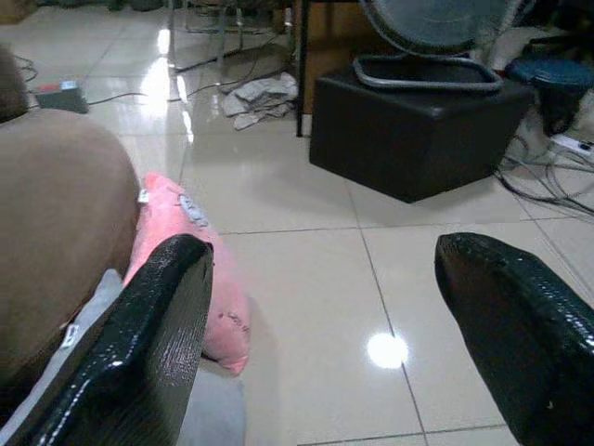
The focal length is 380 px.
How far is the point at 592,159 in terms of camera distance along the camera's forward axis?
4.278 ft

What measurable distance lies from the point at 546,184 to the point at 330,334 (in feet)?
2.953

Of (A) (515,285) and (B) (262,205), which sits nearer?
(A) (515,285)

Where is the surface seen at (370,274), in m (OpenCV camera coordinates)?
(0.184, 0.130, 0.928)

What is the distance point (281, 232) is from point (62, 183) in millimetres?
554

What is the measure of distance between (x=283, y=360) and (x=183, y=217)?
368 mm

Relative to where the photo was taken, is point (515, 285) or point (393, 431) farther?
point (393, 431)

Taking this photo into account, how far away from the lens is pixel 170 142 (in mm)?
1322

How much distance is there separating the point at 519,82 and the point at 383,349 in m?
0.911

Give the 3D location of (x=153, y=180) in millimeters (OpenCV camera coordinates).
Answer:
(-241, -69, 636)

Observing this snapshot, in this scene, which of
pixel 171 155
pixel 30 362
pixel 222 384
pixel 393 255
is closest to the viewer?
pixel 30 362

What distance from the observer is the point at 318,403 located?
0.716 metres

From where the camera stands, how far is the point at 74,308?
0.471m

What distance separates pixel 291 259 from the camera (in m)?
0.954

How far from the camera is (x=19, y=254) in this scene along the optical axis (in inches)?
18.18

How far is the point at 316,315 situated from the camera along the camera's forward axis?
84.8 centimetres

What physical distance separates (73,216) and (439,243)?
0.554 metres

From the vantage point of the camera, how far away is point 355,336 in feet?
2.673

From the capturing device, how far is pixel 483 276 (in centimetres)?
8.0

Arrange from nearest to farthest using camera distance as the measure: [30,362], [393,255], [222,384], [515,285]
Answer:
1. [515,285]
2. [30,362]
3. [222,384]
4. [393,255]

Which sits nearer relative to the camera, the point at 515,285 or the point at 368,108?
the point at 515,285

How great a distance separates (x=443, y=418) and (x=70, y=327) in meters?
0.650

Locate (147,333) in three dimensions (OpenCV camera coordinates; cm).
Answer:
(-2.4, 1.8, 6.1)
